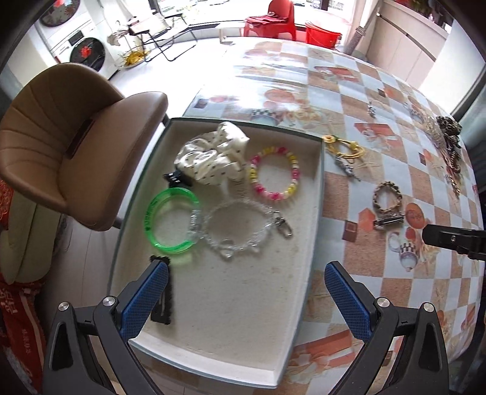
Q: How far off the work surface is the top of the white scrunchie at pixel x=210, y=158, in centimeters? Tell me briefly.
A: The top of the white scrunchie at pixel x=210, y=158 is 5.3 cm above the work surface.
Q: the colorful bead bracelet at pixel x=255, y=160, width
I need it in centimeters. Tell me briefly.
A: The colorful bead bracelet at pixel x=255, y=160 has a width of 6.1 cm.
